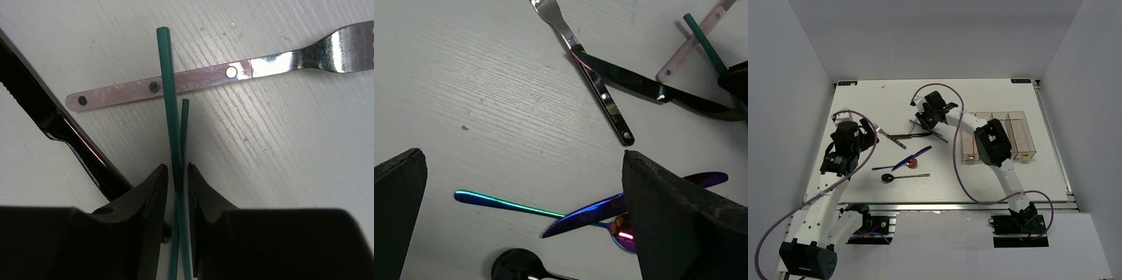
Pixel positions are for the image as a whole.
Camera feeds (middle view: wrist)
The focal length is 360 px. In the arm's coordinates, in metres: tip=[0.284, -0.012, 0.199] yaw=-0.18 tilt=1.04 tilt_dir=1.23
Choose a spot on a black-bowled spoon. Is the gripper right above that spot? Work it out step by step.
Black-bowled spoon: at (515, 270)
Where the gripper would land: (476, 162)
Gap right in the image ≈ 0.035 m
Gap up in the image ≈ -0.096 m
Image right, in the arm's axes = (cos(yaw), sin(yaw)) = (cos(-0.18), sin(-0.18)) = (0.984, -0.179)
Image up, in the arm's axes = (-sin(yaw), cos(yaw)) = (0.179, 0.984)
Move = gap right × image right + gap up × image up = 0.035 × (0.984, -0.179) + (-0.096) × (0.179, 0.984) = (0.017, -0.101) m
New position = tip + move = (0.284, -0.012) + (0.017, -0.101) = (0.301, -0.113) m
Length of the move = √(0.017² + (-0.101)²) = 0.102 m
Lined up (within 0.02 m)? 0.102 ≥ 0.02, so no
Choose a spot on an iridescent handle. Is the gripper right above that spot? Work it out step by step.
Iridescent handle: at (505, 205)
Where the gripper would land: (476, 162)
Gap right in the image ≈ 0.028 m
Gap up in the image ≈ -0.040 m
Image right, in the arm's axes = (cos(yaw), sin(yaw)) = (cos(-0.18), sin(-0.18)) = (0.984, -0.179)
Image up, in the arm's axes = (-sin(yaw), cos(yaw)) = (0.179, 0.984)
Move = gap right × image right + gap up × image up = 0.028 × (0.984, -0.179) + (-0.040) × (0.179, 0.984) = (0.020, -0.044) m
New position = tip + move = (0.284, -0.012) + (0.020, -0.044) = (0.304, -0.056) m
Length of the move = √(0.020² + (-0.044)²) = 0.048 m
Lined up (within 0.02 m)? 0.048 ≥ 0.02, so no
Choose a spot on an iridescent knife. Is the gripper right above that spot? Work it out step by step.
Iridescent knife: at (614, 210)
Where the gripper would land: (476, 162)
Gap right in the image ≈ 0.136 m
Gap up in the image ≈ -0.046 m
Image right, in the arm's axes = (cos(yaw), sin(yaw)) = (cos(-0.18), sin(-0.18)) = (0.984, -0.179)
Image up, in the arm's axes = (-sin(yaw), cos(yaw)) = (0.179, 0.984)
Move = gap right × image right + gap up × image up = 0.136 × (0.984, -0.179) + (-0.046) × (0.179, 0.984) = (0.126, -0.070) m
New position = tip + move = (0.284, -0.012) + (0.126, -0.070) = (0.410, -0.082) m
Length of the move = √(0.126² + (-0.070)²) = 0.144 m
Lined up (within 0.02 m)? 0.144 ≥ 0.02, so no
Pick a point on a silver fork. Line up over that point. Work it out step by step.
Silver fork: at (564, 33)
Where the gripper would land: (476, 162)
Gap right in the image ≈ 0.083 m
Gap up in the image ≈ 0.129 m
Image right, in the arm's axes = (cos(yaw), sin(yaw)) = (cos(-0.18), sin(-0.18)) = (0.984, -0.179)
Image up, in the arm's axes = (-sin(yaw), cos(yaw)) = (0.179, 0.984)
Move = gap right × image right + gap up × image up = 0.083 × (0.984, -0.179) + 0.129 × (0.179, 0.984) = (0.105, 0.112) m
New position = tip + move = (0.284, -0.012) + (0.105, 0.112) = (0.389, 0.100) m
Length of the move = √(0.105² + 0.112²) = 0.154 m
Lined up already (within 0.02 m)? 0.154 ≥ 0.02, so no
